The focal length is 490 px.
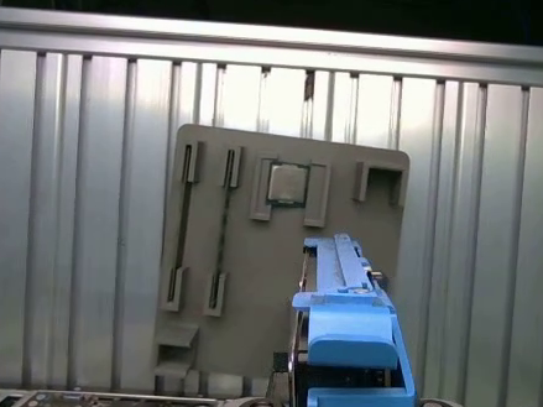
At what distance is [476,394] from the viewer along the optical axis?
44.2cm

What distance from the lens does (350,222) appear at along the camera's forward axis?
1.412ft

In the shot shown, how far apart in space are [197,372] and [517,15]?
1195 mm

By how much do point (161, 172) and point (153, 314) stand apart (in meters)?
0.13

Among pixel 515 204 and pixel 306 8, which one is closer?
pixel 515 204

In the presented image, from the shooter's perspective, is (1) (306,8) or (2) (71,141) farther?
(1) (306,8)

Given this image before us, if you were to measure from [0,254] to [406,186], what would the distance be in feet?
1.18

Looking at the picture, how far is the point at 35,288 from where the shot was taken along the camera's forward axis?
0.46m

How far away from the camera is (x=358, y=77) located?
433 millimetres

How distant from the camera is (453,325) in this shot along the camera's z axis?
1.442 feet

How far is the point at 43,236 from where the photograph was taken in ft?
1.48

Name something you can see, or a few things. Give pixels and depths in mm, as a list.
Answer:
- grey slotted tray [214, 241]: 436 mm
- ribbed tabletop [536, 251]: 431 mm
- blue-framed disk [356, 370]: 112 mm
- ribbed metal table [42, 191]: 450 mm

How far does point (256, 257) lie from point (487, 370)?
0.24 metres

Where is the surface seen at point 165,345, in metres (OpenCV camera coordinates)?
(-0.087, 0.118, 0.418)

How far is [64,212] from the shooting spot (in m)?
0.45

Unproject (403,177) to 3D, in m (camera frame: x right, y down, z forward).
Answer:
(0.108, -0.021, 0.391)

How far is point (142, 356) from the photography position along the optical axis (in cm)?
45.5

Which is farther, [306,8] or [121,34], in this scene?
[306,8]
